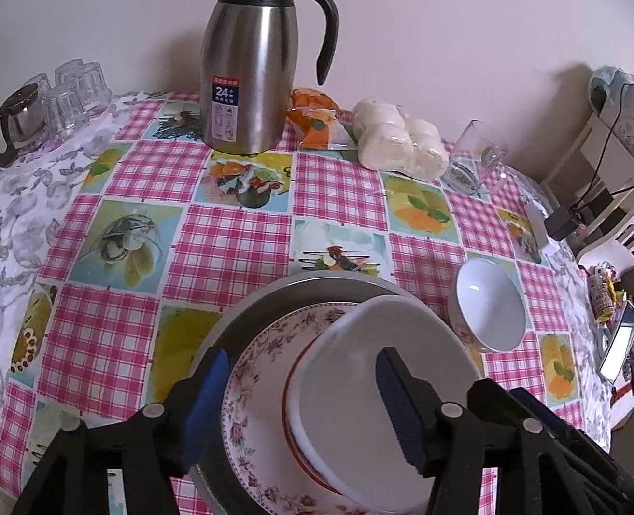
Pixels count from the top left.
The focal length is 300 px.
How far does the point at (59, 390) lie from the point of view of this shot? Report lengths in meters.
0.18

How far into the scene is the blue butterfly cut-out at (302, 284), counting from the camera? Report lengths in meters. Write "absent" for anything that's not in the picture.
absent

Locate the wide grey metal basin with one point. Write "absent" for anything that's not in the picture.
(229, 331)

